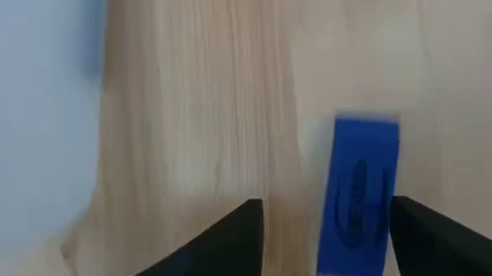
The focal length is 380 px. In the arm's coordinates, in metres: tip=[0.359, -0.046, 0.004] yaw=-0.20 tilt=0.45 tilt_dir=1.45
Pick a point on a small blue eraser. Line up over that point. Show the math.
Small blue eraser: pixel (360, 215)
Spot straight below the gripper: (325, 214)
Gap right in the picture: about 0.010 m
Gap up in the picture: about 0.000 m
Picture right, in the arm's axes = (cos(yaw), sin(yaw)) = (cos(-0.20), sin(-0.20)) = (0.980, -0.199)
Picture up, in the arm's axes = (-sin(yaw), cos(yaw)) = (0.199, 0.980)
Move = gap right * picture right + gap up * picture up = 0.010 * (0.980, -0.199) + 0.000 * (0.199, 0.980) = (0.010, -0.002) m
Target = tip + move = (0.359, -0.046) + (0.010, -0.002) = (0.369, -0.048) m
Distance to move = sqrt(0.010^2 + (-0.002)^2) = 0.010 m
Lined up before moving (within 0.02 m)? 0.010 < 0.02, so yes
